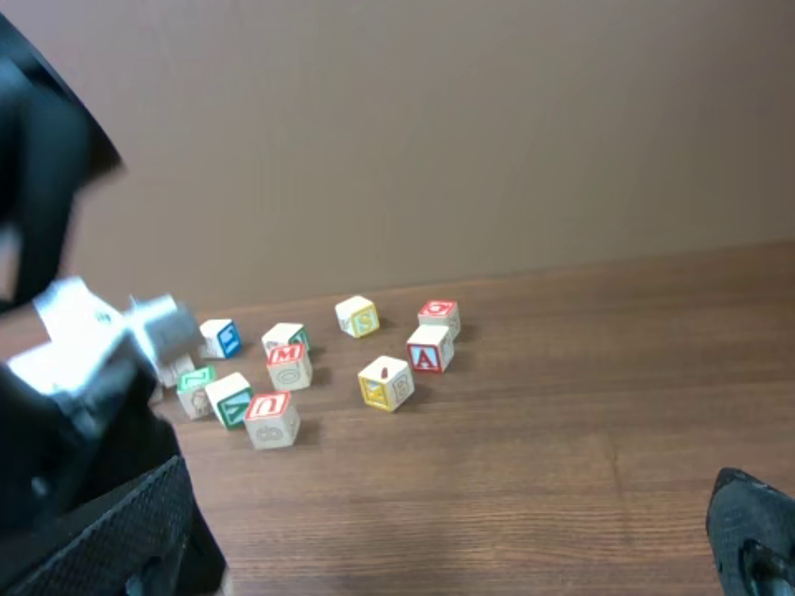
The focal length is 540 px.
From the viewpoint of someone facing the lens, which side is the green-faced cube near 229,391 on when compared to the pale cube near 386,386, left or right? right
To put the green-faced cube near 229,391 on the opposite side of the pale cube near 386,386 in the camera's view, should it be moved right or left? right
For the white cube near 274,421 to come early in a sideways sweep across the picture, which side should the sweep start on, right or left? left
